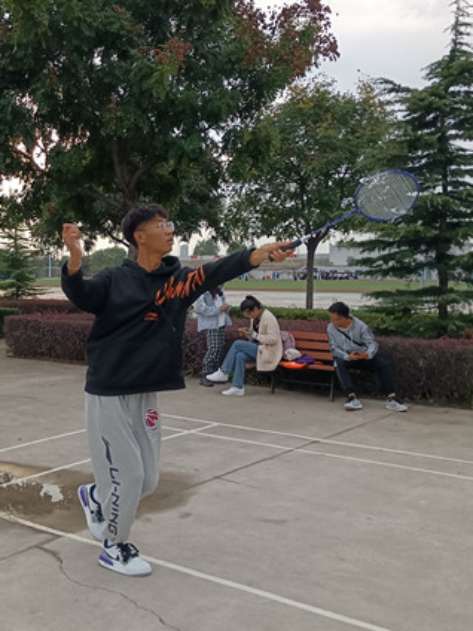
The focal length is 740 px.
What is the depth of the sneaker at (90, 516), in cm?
375.0
